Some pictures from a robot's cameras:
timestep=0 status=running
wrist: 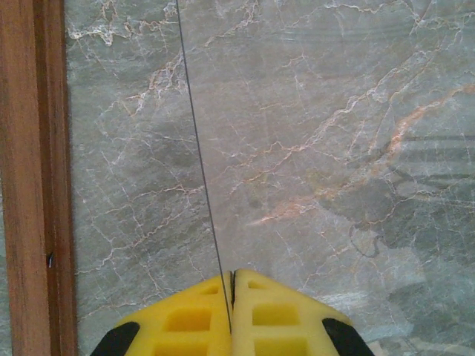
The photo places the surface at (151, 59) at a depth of 13.6 centimetres.
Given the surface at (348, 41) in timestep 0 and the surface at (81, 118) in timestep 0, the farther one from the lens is the surface at (348, 41) in timestep 0.
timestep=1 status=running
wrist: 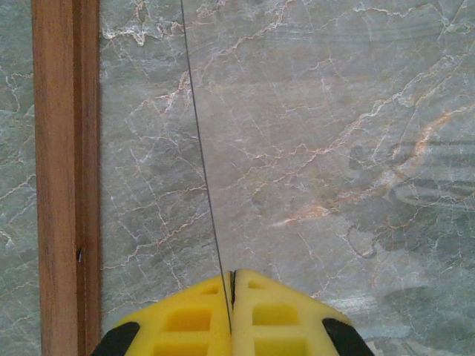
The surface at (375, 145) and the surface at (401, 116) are 2.2 centimetres apart.
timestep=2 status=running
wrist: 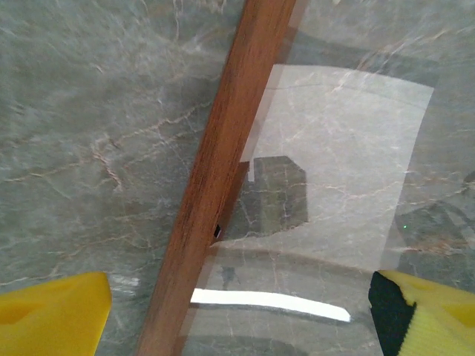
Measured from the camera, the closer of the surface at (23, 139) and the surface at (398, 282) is the surface at (398, 282).
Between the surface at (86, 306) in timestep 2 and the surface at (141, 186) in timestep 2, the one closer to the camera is the surface at (86, 306) in timestep 2.
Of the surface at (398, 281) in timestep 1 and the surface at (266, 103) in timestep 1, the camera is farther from the surface at (398, 281) in timestep 1.
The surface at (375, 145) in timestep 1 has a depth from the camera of 16.2 centimetres.
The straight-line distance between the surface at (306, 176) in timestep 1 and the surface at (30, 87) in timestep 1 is 13.8 centimetres.
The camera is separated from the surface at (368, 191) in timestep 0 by 16.8 centimetres.
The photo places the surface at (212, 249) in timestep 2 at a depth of 12.8 centimetres.
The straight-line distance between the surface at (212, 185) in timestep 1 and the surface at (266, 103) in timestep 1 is 5.0 centimetres.
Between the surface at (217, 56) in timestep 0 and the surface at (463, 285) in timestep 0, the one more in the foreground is the surface at (217, 56) in timestep 0.
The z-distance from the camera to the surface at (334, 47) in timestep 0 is 15.4 centimetres.
